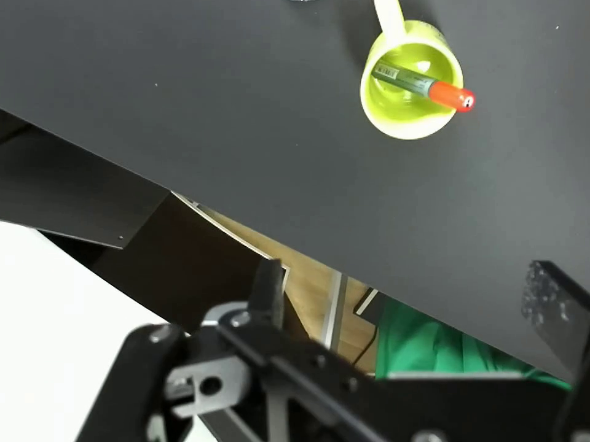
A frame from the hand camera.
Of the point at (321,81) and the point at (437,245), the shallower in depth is the point at (321,81).
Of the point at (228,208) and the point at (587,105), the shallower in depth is the point at (587,105).
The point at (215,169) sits 58 cm from the camera.
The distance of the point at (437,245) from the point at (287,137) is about 24 cm.
